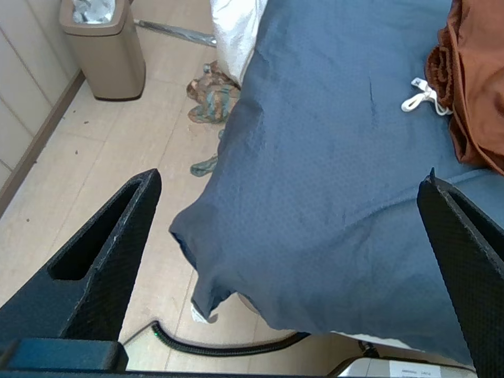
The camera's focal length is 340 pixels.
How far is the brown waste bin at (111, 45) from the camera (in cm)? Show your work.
True size ≈ 17.6 cm
Edge pixels: (75, 55), (138, 39)
Apparent size = √((138 − 75)² + (55 − 39)²) = 65 px
Distance from the camera = focal length × true size ÷ apparent size = 340 × 17.6 ÷ 65 = 92.1 cm
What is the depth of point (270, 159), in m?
0.419
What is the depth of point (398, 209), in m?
0.405
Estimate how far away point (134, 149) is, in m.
1.026
